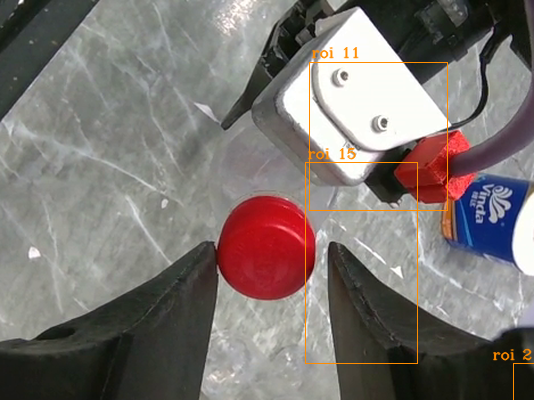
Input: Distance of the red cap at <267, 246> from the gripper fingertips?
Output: 0.3 inches
